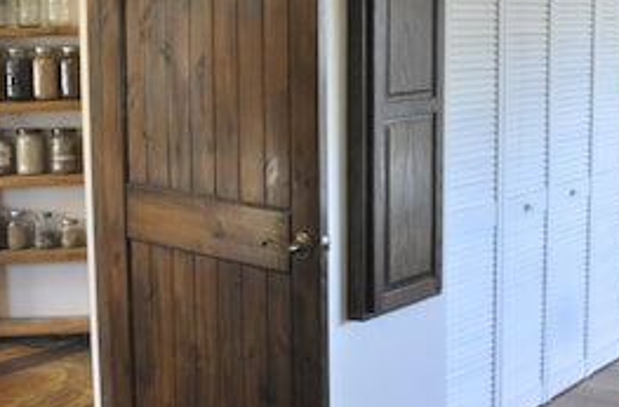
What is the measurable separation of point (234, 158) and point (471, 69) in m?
0.96

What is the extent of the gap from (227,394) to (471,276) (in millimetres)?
977

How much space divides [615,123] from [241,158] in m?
2.06

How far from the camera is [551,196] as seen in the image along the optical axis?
406cm

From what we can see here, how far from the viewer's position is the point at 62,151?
16.7 ft

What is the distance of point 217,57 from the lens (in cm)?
307

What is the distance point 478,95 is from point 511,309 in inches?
33.7

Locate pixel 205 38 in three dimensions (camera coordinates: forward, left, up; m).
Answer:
(3.09, 0.29, 0.48)

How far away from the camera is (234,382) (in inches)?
126

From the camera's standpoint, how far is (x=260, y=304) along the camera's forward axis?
3.08m

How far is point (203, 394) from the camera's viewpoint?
3.32 meters

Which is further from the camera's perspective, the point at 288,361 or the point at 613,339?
the point at 613,339

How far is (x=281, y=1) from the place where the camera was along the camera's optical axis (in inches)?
112

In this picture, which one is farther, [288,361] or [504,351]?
[504,351]

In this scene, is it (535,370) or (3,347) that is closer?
(535,370)

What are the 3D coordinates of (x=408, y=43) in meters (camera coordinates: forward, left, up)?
(3.12, -0.29, 0.48)

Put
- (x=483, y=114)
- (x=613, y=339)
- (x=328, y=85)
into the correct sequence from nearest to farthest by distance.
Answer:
1. (x=328, y=85)
2. (x=483, y=114)
3. (x=613, y=339)

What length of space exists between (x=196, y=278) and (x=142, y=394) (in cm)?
51

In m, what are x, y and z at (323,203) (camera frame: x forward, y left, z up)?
(2.88, -0.04, 0.00)

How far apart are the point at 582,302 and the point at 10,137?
8.94ft

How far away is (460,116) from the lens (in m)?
3.53

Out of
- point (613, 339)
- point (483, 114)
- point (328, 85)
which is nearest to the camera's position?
point (328, 85)

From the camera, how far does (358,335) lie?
3.15 m
